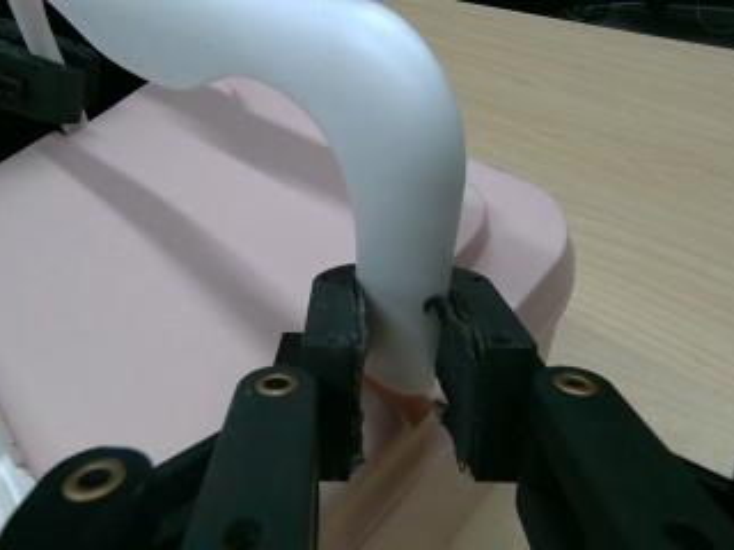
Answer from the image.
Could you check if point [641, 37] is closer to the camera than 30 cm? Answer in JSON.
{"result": false}
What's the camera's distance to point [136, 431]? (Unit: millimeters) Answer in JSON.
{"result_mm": 127}
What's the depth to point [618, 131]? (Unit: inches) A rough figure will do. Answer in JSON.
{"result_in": 15}
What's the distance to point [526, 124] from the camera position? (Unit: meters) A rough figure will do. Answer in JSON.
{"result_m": 0.40}
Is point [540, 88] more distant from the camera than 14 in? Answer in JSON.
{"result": true}
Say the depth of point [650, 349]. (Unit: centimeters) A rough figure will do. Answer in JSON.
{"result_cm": 27}
